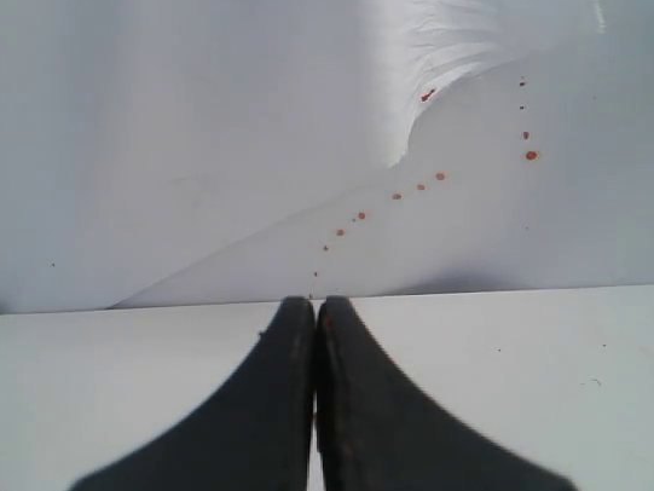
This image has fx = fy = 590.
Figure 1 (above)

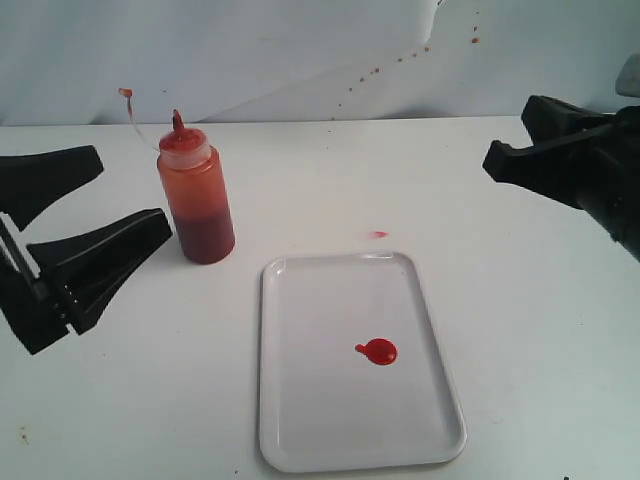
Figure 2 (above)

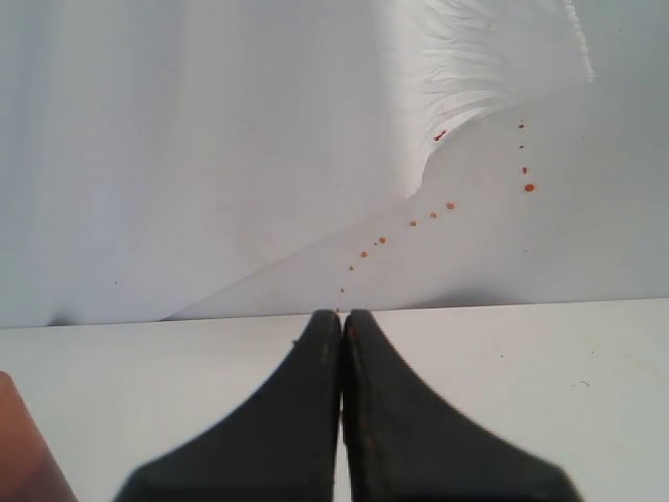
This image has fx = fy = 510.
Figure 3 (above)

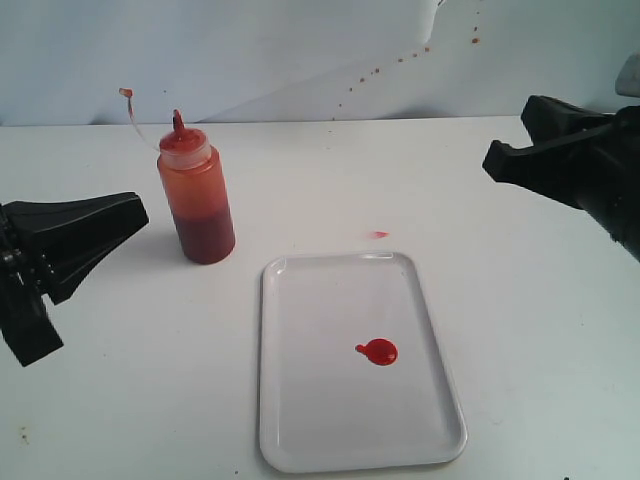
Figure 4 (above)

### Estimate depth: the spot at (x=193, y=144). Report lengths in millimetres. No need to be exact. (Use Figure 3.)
The range from the camera to the spot at (x=193, y=144) is 557mm.

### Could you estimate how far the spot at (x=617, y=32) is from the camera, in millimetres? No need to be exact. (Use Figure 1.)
From where the picture was taken, the spot at (x=617, y=32) is about 473mm away.

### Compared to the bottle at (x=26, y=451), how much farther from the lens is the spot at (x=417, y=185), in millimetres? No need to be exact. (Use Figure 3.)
From the camera, the spot at (x=417, y=185) is more distant than the bottle at (x=26, y=451) by 99mm.

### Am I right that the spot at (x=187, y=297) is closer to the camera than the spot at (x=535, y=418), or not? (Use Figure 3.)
no

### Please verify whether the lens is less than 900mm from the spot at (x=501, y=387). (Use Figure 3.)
yes

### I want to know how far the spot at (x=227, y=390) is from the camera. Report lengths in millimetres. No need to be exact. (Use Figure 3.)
The camera is separated from the spot at (x=227, y=390) by 540mm.

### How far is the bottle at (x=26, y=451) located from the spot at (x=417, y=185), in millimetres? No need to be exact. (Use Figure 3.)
The straight-line distance between the bottle at (x=26, y=451) and the spot at (x=417, y=185) is 358mm.

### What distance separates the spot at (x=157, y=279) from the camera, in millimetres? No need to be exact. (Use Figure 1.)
The spot at (x=157, y=279) lies at roughly 664mm from the camera.

